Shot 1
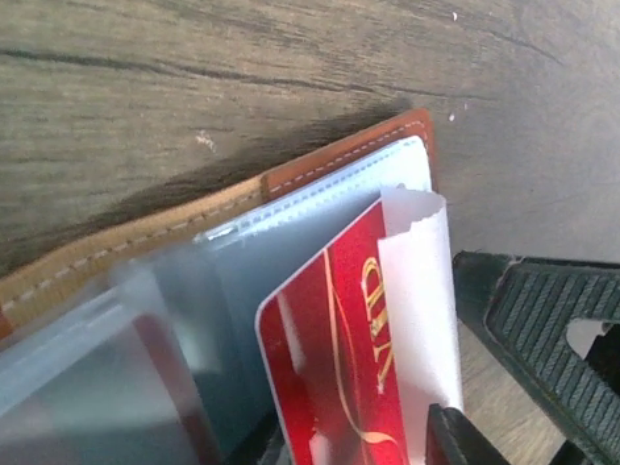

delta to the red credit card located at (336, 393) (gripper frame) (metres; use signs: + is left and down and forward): 0.005, -0.010, 0.002
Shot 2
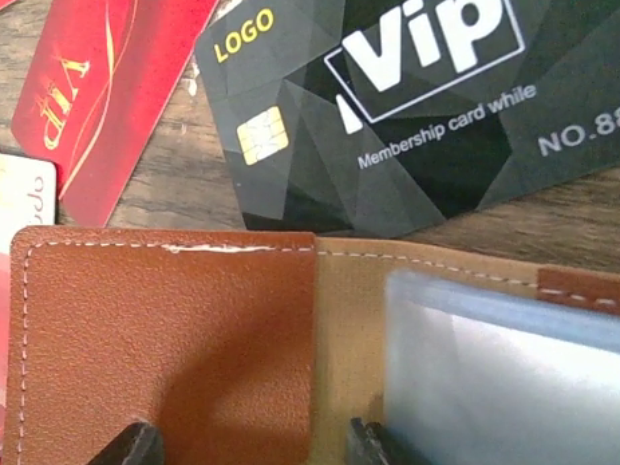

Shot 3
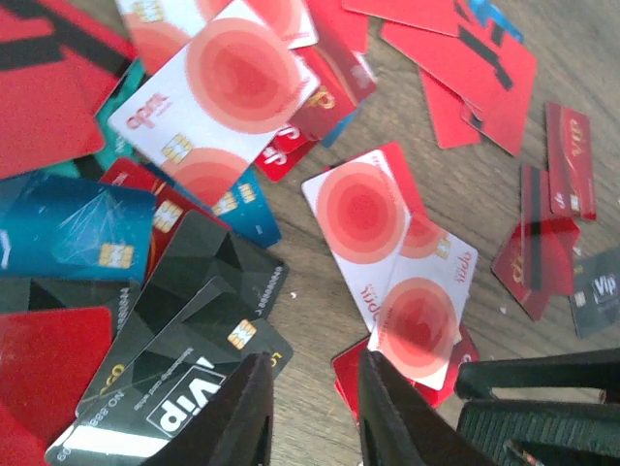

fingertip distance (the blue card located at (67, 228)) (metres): 0.108
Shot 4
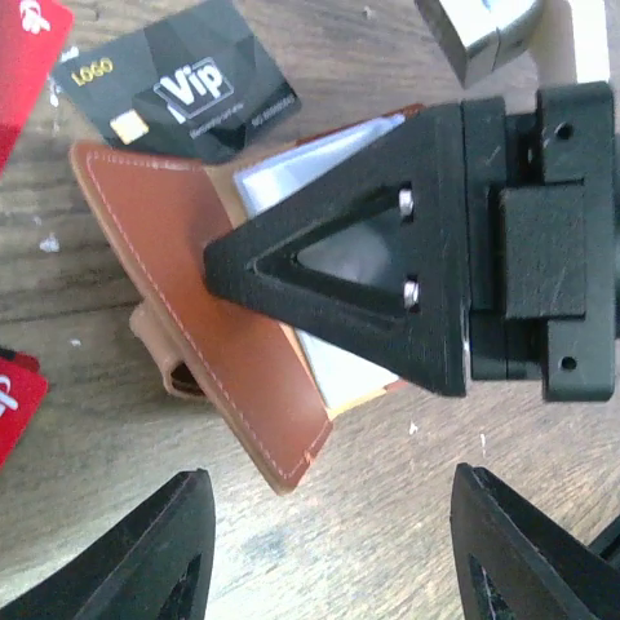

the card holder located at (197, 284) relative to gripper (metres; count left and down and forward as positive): 0.038, -0.019, 0.061
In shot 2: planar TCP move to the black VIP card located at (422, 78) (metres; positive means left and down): -0.027, -0.063
